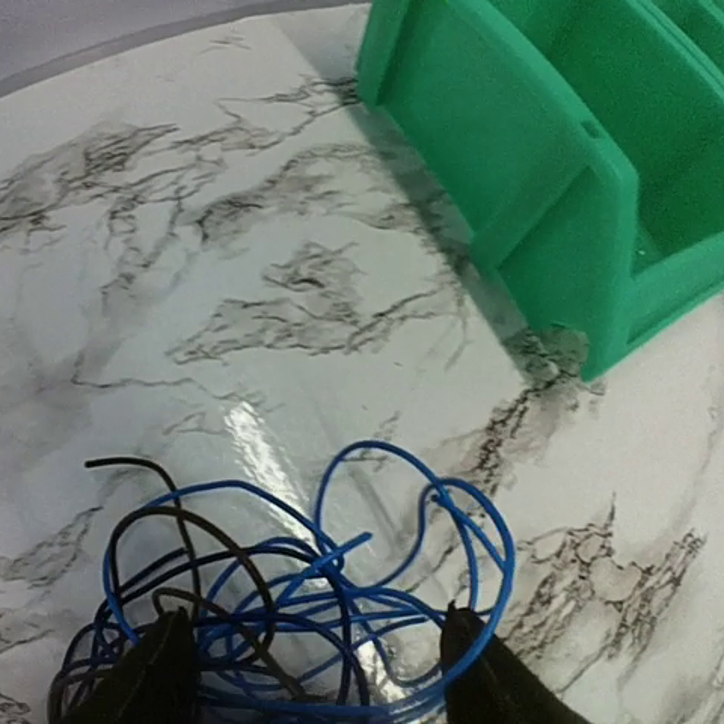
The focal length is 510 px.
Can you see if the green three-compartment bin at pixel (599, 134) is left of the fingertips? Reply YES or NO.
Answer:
NO.
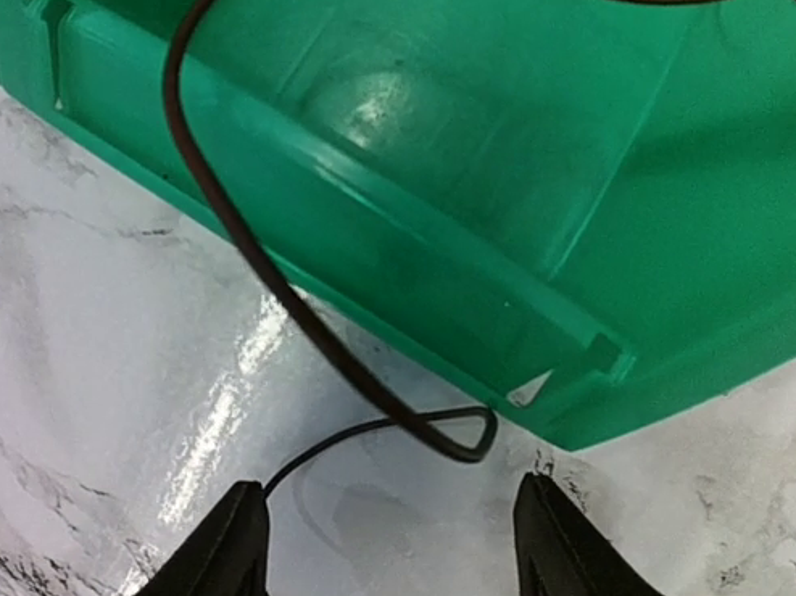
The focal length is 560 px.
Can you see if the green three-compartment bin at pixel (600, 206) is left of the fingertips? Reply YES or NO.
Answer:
NO.
